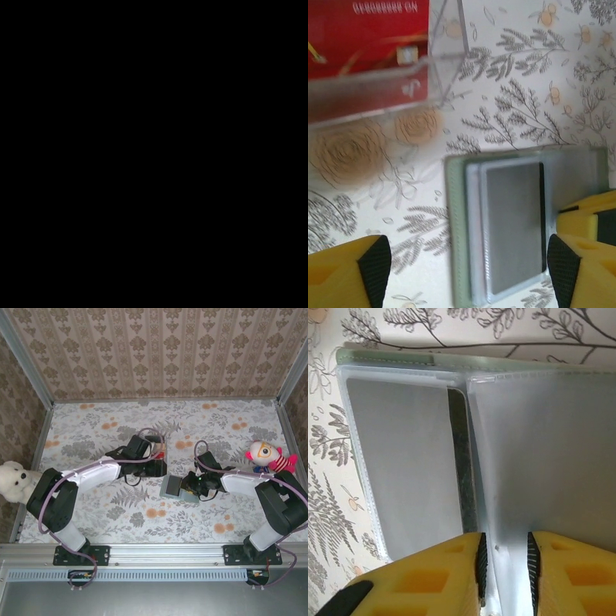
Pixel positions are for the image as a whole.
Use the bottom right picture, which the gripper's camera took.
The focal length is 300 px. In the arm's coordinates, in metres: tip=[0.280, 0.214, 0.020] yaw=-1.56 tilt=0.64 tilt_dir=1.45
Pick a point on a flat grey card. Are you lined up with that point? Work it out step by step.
Flat grey card: at (401, 470)
Where the gripper would land if lowered vertically: (512, 540)
Gap right in the image ≈ -0.046 m
Gap up in the image ≈ 0.013 m
Image right, in the arm's axes = (cos(yaw), sin(yaw)) = (cos(-1.56), sin(-1.56)) = (0.011, -1.000)
Image up, in the arm's axes = (-sin(yaw), cos(yaw)) = (1.000, 0.011)
Move = gap right × image right + gap up × image up = -0.046 × (0.011, -1.000) + 0.013 × (1.000, 0.011) = (0.012, 0.046) m
Target = tip + move = (0.280, 0.214) + (0.012, 0.046) = (0.292, 0.260) m
Length of the move = √(0.012² + 0.046²) = 0.048 m
Lined up (within 0.02 m)? 0.048 ≥ 0.02, so no
